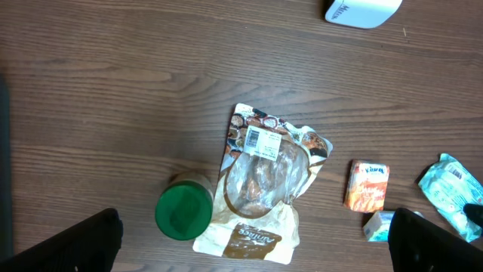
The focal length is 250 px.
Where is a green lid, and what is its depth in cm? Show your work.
Position in the image: (185, 202)
Edges: (171, 237), (198, 183)
Size in the image = sqrt((198 - 171)^2 + (237 - 183)^2) = 60 px
Actual size: about 6.8 cm
Distance from the camera = focal length * actual size / size in the image = 250 * 6.8 / 60 = 28.3 cm
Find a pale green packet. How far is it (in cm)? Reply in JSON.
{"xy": [451, 189], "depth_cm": 38.1}
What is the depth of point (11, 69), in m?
0.335
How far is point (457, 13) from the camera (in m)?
0.400
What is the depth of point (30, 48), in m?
0.336
